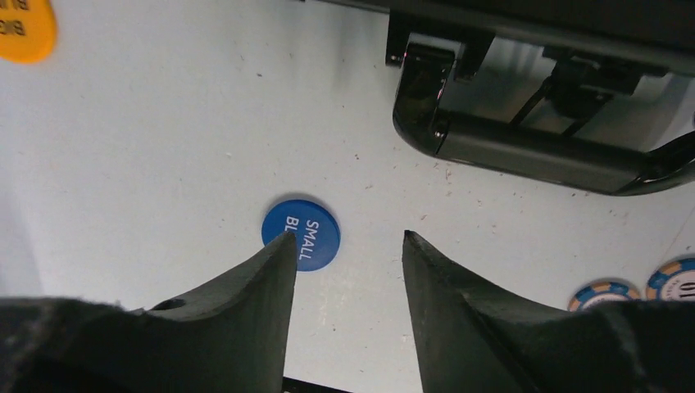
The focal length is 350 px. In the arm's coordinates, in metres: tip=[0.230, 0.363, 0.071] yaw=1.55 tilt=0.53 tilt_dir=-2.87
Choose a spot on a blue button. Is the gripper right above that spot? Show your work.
Blue button: at (297, 216)
Going straight down, the gripper lands at: (366, 191)
Error right in the image: about -0.041 m
Error up in the image: about -0.018 m
Image right, in the arm's axes = (cos(yaw), sin(yaw)) = (cos(1.55), sin(1.55)) = (0.021, 1.000)
Image up, in the arm's axes = (-sin(yaw), cos(yaw)) = (-1.000, 0.021)
Move = error right * image right + error up * image up = -0.041 * (0.021, 1.000) + (-0.018) * (-1.000, 0.021) = (0.017, -0.041) m
Target = tip + move = (0.230, 0.363) + (0.017, -0.041) = (0.247, 0.322) m
Length of the move = sqrt(0.017^2 + (-0.041)^2) = 0.044 m
Lined up (within 0.02 m)? 0.044 >= 0.02, so no
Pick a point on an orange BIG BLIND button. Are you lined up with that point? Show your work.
Orange BIG BLIND button: at (27, 20)
Going straight down, the gripper lands at: (366, 191)
Error right in the image: about -0.180 m
Error up in the image: about 0.089 m
Image right, in the arm's axes = (cos(yaw), sin(yaw)) = (cos(1.55), sin(1.55)) = (0.021, 1.000)
Image up, in the arm's axes = (-sin(yaw), cos(yaw)) = (-1.000, 0.021)
Move = error right * image right + error up * image up = -0.180 * (0.021, 1.000) + 0.089 * (-1.000, 0.021) = (-0.093, -0.178) m
Target = tip + move = (0.230, 0.363) + (-0.093, -0.178) = (0.137, 0.185) m
Length of the move = sqrt((-0.093)^2 + (-0.178)^2) = 0.201 m
Lined up (within 0.02 m)? 0.201 >= 0.02, so no
